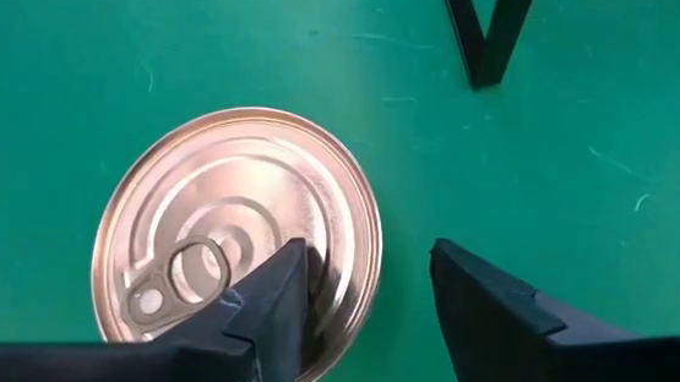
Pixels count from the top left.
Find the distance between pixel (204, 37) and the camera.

7.8 inches

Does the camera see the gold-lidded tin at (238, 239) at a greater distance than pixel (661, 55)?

nope

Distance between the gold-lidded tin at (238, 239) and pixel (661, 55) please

6.8 inches

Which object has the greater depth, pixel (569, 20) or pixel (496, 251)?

pixel (569, 20)

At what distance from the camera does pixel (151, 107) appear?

7.5 inches

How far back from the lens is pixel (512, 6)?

4.7 inches

